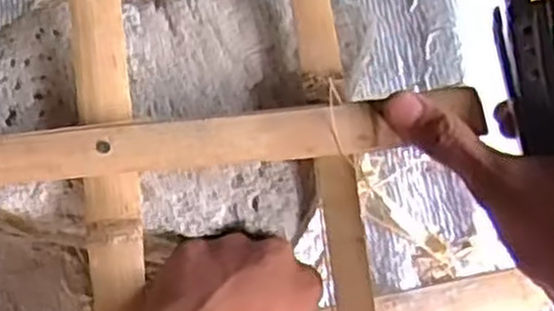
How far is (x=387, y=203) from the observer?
0.510 metres

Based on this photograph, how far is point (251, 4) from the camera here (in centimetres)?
43.1

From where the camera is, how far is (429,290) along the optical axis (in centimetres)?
49.3

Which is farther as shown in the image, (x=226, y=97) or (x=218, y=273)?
(x=226, y=97)

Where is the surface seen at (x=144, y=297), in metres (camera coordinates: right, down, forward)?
(-0.065, 0.070, 0.373)

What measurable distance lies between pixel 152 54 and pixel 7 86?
0.265 ft

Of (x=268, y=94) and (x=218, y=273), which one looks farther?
(x=268, y=94)

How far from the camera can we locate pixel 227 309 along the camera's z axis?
359mm

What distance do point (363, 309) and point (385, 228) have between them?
4.64 inches

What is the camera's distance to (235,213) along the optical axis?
0.398 metres

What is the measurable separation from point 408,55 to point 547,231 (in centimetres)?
21.3

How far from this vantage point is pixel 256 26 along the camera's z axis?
0.426 metres

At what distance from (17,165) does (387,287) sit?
0.246 metres

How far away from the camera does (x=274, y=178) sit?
1.332ft

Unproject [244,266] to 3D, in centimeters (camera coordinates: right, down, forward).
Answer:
(-1.7, 5.4, 37.8)

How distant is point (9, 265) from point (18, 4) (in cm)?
18.0

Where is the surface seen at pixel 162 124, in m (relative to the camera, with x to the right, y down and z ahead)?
(-0.057, -0.016, 0.377)

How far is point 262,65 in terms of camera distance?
1.389 ft

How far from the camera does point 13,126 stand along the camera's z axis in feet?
1.271

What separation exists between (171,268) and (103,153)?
0.220 feet
